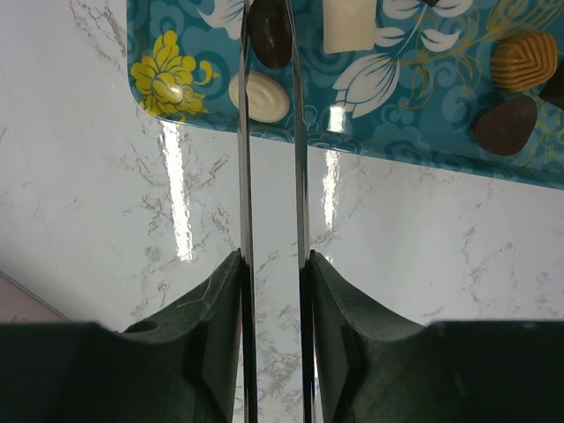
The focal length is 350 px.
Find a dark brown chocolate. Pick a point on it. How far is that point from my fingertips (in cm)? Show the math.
Where the fingertips would meet: at (275, 260), depth: about 14.9 cm
Dark brown chocolate: at (504, 129), depth: about 19.5 cm
Forward = object depth - fingertip depth = 19.5 - 14.9 = 4.6 cm
Right of the fingertips: about 13.0 cm
Down from the fingertips: about -6.8 cm
Distance = sqrt(forward^2 + right^2 + down^2) = sqrt(4.6^2 + 13.0^2 + (-6.8)^2) = 15.4 cm
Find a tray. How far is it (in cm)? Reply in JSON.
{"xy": [404, 100], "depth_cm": 20.9}
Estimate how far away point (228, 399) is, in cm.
9.2
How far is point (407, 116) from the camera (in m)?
0.213
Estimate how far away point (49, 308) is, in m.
0.285
